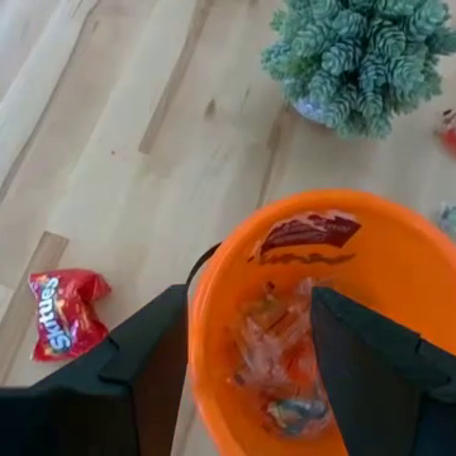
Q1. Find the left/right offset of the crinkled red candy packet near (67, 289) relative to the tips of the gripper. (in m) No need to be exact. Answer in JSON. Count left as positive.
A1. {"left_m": 0.12}

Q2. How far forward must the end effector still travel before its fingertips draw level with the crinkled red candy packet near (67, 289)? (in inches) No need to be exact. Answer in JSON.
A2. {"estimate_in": 7}

